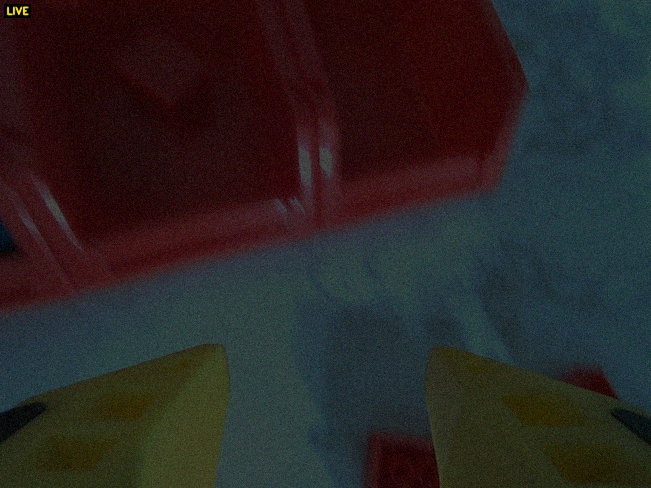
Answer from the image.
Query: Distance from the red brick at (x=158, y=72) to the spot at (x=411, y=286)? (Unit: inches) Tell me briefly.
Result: Roughly 7.7 inches in a straight line.
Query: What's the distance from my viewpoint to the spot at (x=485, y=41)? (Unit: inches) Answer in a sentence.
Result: It's roughly 8.6 inches from the lens.
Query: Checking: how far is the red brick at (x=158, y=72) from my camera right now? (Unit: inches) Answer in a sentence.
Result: I'd estimate 8.4 inches.
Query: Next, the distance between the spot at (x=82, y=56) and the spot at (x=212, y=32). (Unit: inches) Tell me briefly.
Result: Roughly 3.1 inches in a straight line.
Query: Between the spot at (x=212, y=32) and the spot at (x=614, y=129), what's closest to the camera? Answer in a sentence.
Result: The spot at (x=212, y=32) sits closer.
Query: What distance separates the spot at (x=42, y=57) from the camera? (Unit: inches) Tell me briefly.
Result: Around 7.4 inches.
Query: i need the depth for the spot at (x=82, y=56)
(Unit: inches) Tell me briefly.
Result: 9.2 inches or so.
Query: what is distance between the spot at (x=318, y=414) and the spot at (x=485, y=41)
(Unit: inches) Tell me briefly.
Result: ~9.1 inches
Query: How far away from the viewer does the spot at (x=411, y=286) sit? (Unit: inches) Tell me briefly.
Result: 10.1 inches from the camera.
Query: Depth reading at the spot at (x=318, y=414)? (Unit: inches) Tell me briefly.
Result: Depth: 9.0 inches.
